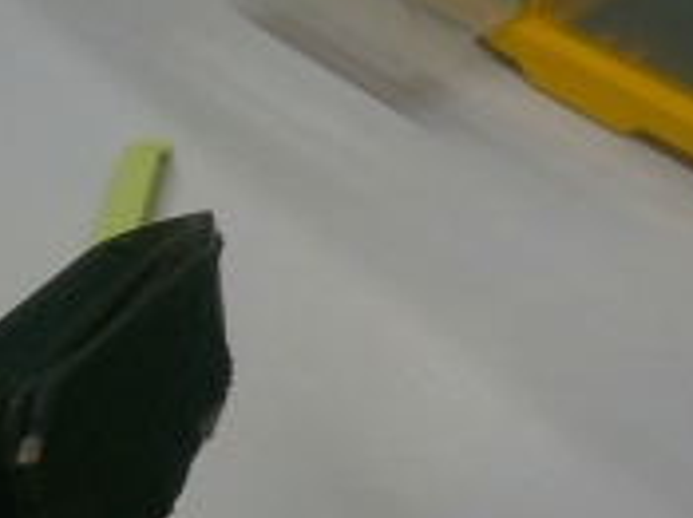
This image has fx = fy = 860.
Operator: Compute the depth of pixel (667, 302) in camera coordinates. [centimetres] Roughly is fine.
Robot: 27
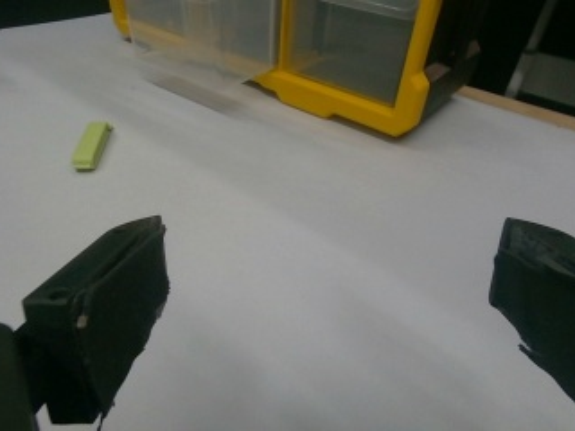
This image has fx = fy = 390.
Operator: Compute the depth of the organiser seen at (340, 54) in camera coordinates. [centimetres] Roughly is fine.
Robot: 32
